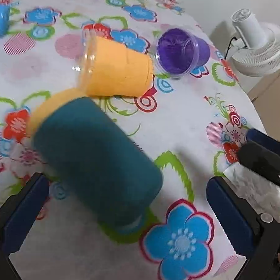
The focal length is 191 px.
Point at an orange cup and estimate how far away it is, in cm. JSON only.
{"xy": [116, 69], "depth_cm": 18.1}
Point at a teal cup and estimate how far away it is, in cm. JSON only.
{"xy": [93, 167], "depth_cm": 12.9}
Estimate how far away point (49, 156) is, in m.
0.14
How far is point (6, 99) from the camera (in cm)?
19.0
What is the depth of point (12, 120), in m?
0.18
